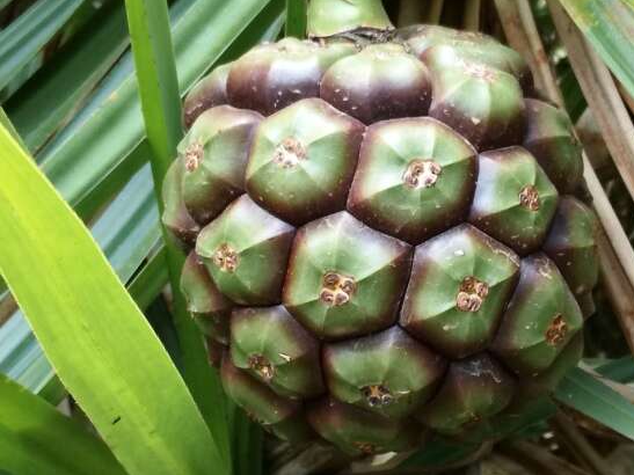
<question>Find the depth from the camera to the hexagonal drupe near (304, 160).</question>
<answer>Close to 60.1 cm.</answer>
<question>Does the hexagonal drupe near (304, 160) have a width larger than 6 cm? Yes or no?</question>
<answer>No</answer>
